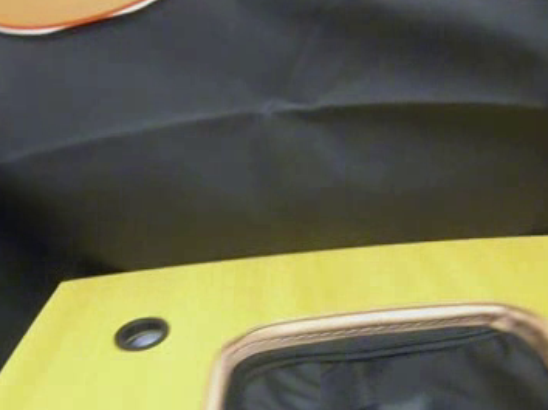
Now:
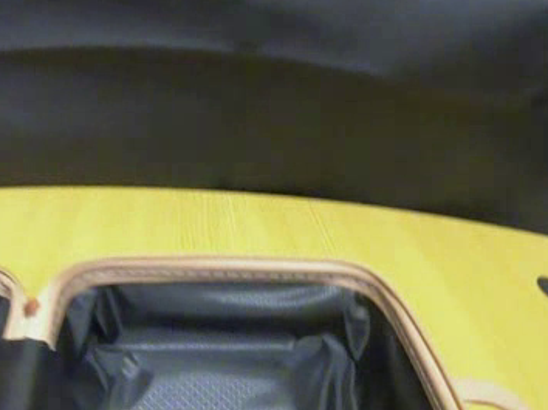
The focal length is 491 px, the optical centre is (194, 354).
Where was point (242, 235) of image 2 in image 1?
out of view
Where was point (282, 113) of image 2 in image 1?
out of view
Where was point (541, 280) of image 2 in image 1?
out of view
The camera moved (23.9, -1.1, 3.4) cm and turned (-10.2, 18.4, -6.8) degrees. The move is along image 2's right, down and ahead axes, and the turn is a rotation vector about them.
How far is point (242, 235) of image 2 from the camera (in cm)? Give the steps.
In image 1: out of view, so can't triangulate
Depth ≈ 45.8 cm
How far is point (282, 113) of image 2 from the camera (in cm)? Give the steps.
In image 1: out of view, so can't triangulate
Depth ≈ 42.3 cm
